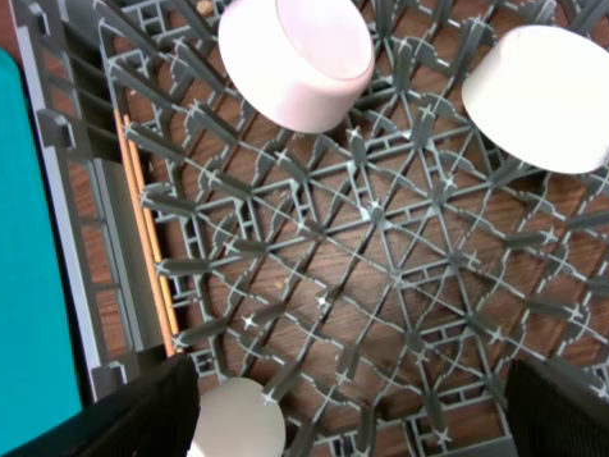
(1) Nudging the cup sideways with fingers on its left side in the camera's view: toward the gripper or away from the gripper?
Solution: away from the gripper
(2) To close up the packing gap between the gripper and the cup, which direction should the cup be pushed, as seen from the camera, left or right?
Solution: left
